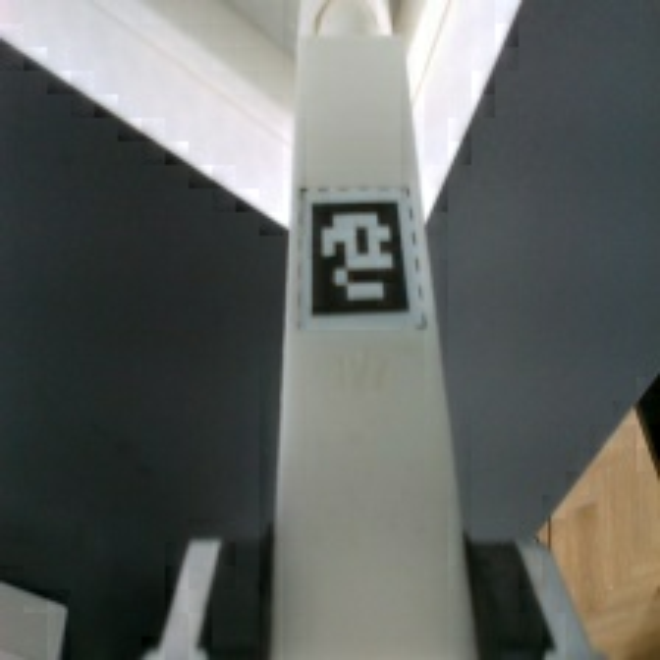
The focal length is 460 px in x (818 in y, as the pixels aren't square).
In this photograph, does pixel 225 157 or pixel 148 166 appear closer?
pixel 225 157

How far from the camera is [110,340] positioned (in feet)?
0.830

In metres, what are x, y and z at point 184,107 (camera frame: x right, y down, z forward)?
(-0.054, -0.044, 0.169)

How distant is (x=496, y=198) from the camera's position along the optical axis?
218 mm

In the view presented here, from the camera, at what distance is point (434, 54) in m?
0.160

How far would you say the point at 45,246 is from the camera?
0.228m

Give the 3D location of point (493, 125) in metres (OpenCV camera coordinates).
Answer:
(0.069, -0.049, 0.204)

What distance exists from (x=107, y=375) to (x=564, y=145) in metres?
0.245

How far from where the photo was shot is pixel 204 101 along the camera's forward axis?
168mm

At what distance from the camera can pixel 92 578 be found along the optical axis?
1.133ft

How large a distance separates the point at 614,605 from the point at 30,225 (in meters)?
2.108

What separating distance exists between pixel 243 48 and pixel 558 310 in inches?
6.93

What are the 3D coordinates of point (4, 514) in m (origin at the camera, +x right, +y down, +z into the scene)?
(-0.223, 0.072, 0.314)

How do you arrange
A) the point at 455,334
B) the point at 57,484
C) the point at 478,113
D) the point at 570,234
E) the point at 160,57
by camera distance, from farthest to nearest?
the point at 57,484 > the point at 455,334 > the point at 570,234 > the point at 478,113 > the point at 160,57

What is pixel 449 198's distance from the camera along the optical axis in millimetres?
219

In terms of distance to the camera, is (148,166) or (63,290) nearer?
(148,166)

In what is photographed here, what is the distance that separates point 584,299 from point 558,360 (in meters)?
0.026

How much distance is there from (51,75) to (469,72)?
0.169 metres

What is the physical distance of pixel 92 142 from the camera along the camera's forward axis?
20.7 cm

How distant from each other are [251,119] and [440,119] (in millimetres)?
69

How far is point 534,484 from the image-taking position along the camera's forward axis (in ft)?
0.992

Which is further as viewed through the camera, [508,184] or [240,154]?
[508,184]

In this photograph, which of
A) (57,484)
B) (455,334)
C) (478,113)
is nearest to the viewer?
(478,113)
